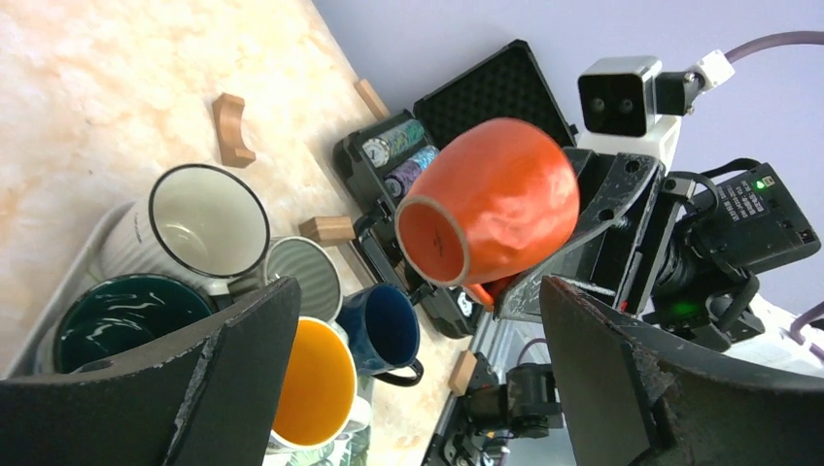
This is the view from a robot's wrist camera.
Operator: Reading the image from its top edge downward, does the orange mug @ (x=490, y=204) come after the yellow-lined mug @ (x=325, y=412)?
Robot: no
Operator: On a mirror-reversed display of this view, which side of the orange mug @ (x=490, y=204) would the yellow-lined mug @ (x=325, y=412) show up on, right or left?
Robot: right
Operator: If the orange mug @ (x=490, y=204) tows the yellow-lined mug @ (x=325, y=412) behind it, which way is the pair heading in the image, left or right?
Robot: right
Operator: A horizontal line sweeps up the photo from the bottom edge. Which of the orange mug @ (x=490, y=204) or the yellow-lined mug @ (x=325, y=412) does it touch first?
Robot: the yellow-lined mug
